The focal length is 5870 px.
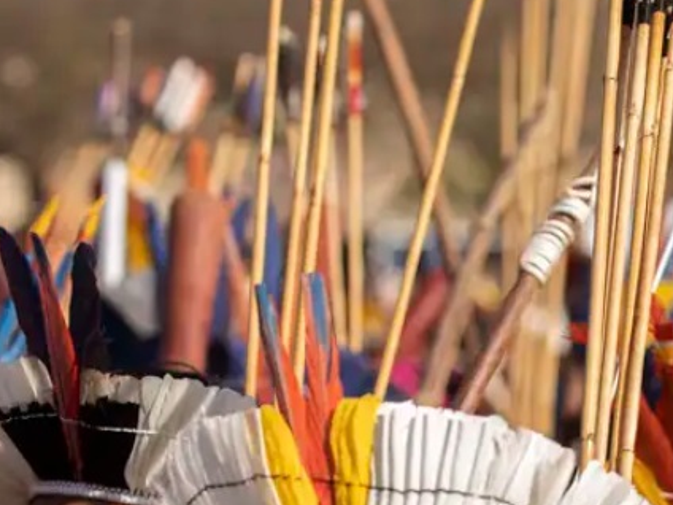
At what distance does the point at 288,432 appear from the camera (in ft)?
18.2

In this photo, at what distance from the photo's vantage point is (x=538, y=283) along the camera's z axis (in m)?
6.47

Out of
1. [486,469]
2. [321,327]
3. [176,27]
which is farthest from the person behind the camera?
[176,27]

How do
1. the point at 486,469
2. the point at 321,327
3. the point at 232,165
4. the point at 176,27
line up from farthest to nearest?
the point at 176,27 → the point at 232,165 → the point at 321,327 → the point at 486,469

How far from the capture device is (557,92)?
10.8 meters

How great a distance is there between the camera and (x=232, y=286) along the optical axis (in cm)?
1070

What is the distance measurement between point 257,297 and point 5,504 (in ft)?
4.79

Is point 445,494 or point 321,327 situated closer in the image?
point 445,494

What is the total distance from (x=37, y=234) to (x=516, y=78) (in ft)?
19.6

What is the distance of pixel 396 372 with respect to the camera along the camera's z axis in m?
11.2

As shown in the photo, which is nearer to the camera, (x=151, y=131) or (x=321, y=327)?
(x=321, y=327)

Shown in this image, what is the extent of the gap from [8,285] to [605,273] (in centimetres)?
175

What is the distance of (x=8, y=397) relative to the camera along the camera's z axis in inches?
280

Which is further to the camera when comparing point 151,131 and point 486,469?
point 151,131

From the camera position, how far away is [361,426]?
547 cm

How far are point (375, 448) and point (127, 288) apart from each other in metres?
6.15

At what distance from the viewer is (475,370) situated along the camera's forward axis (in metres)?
6.51

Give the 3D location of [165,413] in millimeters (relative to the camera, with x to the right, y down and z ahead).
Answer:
(-199, 188, 6866)

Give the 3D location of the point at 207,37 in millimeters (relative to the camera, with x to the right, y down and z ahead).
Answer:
(-937, -1559, 42661)

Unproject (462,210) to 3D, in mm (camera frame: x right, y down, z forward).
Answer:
(868, -289, 40405)

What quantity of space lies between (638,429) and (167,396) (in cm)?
70

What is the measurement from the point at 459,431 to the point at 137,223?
349 inches

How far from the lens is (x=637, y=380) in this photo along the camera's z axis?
565 centimetres
